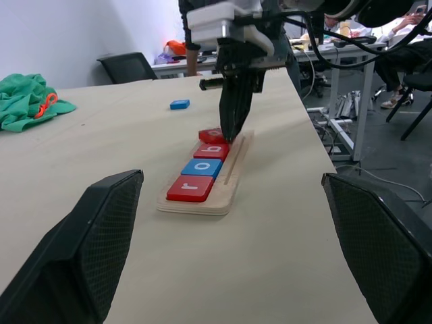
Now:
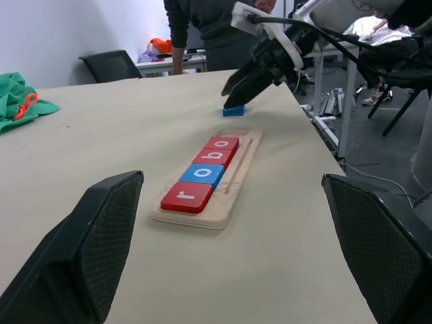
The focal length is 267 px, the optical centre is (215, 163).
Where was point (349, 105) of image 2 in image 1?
[365, 108]
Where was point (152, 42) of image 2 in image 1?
[168, 44]
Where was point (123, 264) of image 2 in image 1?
on the gripper
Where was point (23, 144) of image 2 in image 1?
[42, 140]
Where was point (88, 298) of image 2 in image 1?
on the gripper
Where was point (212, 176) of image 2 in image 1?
[211, 169]
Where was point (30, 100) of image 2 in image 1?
[50, 100]
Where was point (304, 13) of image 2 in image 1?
moved
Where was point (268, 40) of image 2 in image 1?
moved
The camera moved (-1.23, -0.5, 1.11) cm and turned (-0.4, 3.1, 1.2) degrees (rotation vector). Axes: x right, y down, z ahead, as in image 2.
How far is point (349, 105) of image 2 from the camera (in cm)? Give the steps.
Match in image 1: (365, 108)
Lens distortion: small
With the camera's turn undone = (365, 108) rotated by (0.4, -3.1, -1.2) degrees = (346, 105)
Parallax in x = 346 - 349 = -3 px, too small to triangulate
Depth by eye: about 151.1 cm
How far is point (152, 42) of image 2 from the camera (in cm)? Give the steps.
Match in image 1: (168, 44)
Lens distortion: small
With the camera's turn undone = (168, 44) rotated by (0.4, -3.1, -1.2) degrees = (150, 42)
Parallax in x = 150 - 152 = -2 px, too small to triangulate
Depth by eye: about 158.3 cm
